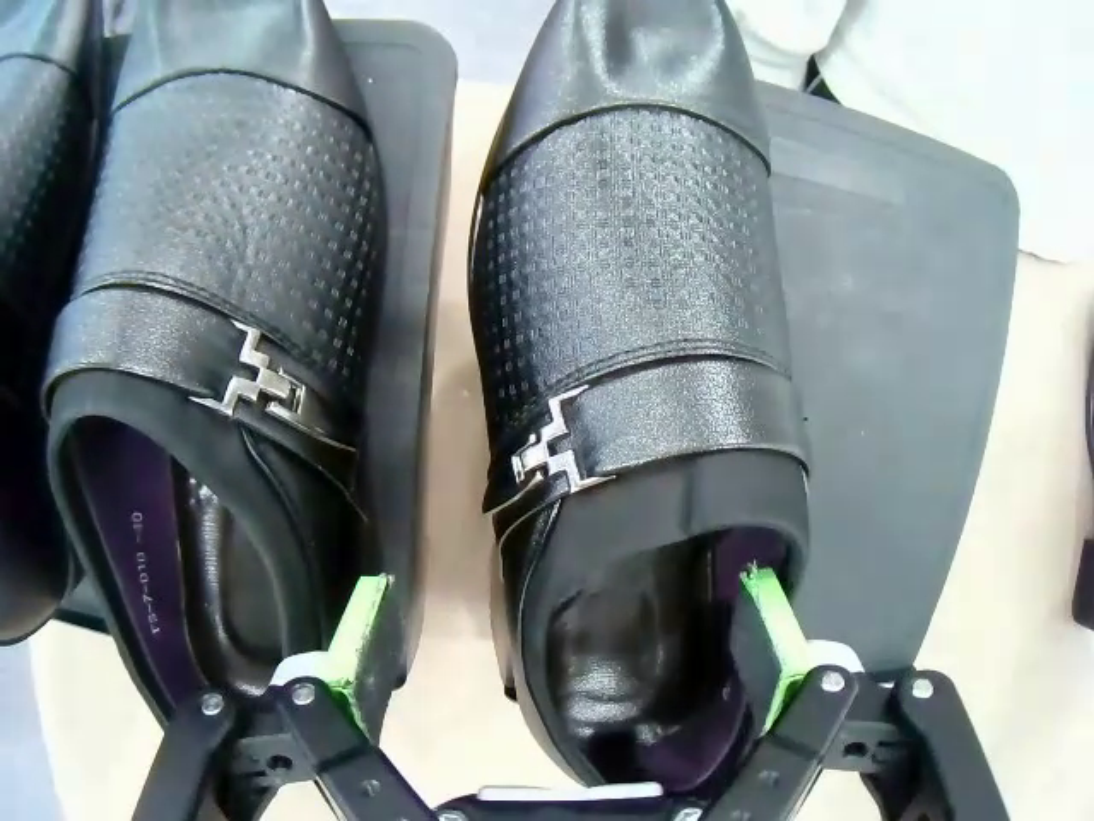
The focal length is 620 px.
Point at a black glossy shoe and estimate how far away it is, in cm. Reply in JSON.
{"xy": [628, 315], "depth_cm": 14.0}
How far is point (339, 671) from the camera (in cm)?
9.9
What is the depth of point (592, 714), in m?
0.193
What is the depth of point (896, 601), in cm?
25.1
